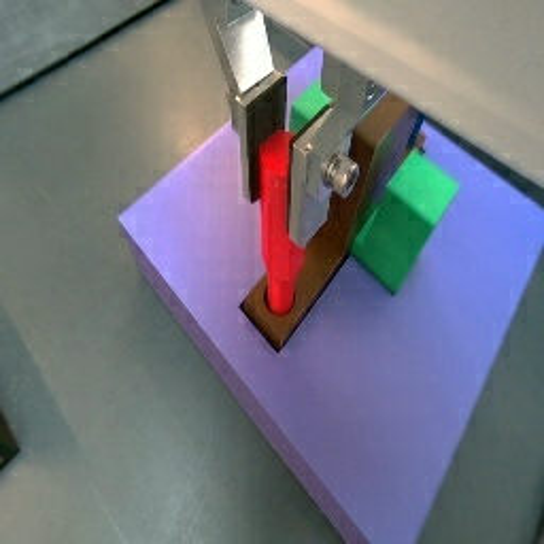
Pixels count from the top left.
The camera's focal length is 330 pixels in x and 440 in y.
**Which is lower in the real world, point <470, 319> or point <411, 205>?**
point <470, 319>

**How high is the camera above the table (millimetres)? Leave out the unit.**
241

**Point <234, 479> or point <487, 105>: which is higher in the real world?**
point <487, 105>

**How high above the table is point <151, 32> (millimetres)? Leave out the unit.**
0

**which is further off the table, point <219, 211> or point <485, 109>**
point <485, 109>

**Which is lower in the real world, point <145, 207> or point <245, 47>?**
point <145, 207>

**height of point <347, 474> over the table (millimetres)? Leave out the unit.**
54

